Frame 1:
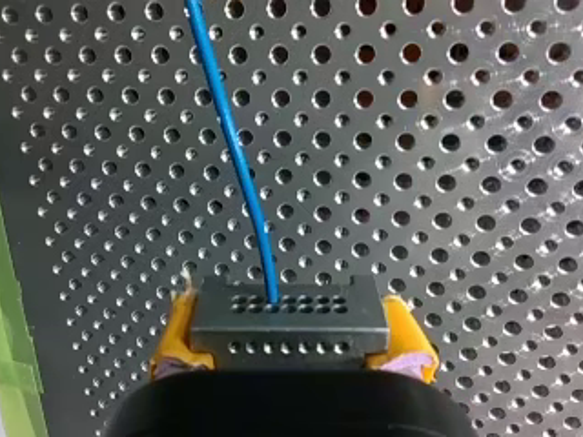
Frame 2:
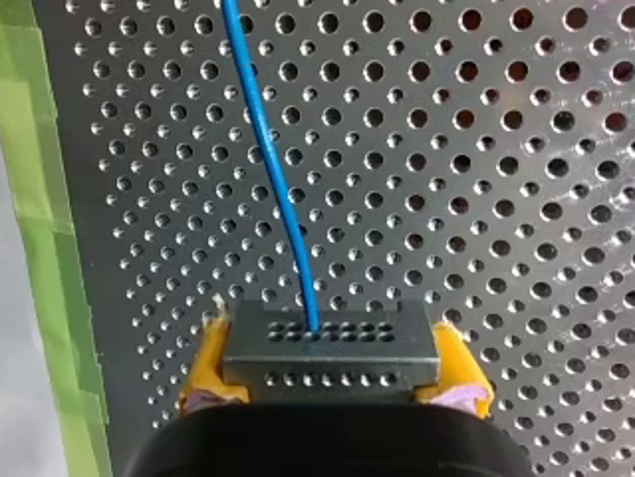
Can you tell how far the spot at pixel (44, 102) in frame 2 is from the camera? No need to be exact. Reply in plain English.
Along the camera's viewing axis, the spot at pixel (44, 102) in frame 2 is 0.33 m out.
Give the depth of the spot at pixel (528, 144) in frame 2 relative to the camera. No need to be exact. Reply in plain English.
The spot at pixel (528, 144) in frame 2 has a depth from the camera of 0.26 m.
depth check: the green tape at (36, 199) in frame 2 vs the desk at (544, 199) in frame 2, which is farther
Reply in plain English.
Between the green tape at (36, 199) in frame 2 and the desk at (544, 199) in frame 2, the greater distance from the camera belongs to the green tape.
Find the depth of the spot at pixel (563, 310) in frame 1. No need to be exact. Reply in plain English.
Judging by eye, the spot at pixel (563, 310) in frame 1 is 0.28 m from the camera.
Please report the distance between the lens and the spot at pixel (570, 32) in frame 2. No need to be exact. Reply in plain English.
The spot at pixel (570, 32) in frame 2 has a depth from the camera of 0.24 m.
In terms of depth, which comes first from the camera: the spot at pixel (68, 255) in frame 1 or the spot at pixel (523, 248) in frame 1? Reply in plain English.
Depth-wise, of the spot at pixel (68, 255) in frame 1 and the spot at pixel (523, 248) in frame 1, the nearer is the spot at pixel (523, 248) in frame 1.
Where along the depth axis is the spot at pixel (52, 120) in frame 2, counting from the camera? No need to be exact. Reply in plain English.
The range from the camera to the spot at pixel (52, 120) in frame 2 is 0.33 m.
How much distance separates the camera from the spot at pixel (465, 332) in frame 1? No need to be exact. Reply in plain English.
The spot at pixel (465, 332) in frame 1 appears at a camera distance of 0.30 m.
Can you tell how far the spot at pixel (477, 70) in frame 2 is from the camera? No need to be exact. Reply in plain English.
From the lens, the spot at pixel (477, 70) in frame 2 is about 0.26 m away.
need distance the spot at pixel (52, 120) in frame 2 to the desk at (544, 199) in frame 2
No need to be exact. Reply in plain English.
The Euclidean distance from the spot at pixel (52, 120) in frame 2 to the desk at (544, 199) in frame 2 measures 0.26 m.
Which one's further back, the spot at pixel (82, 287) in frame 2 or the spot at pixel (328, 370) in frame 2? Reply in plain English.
Of the spot at pixel (82, 287) in frame 2 and the spot at pixel (328, 370) in frame 2, the one farther from the camera is the spot at pixel (82, 287) in frame 2.
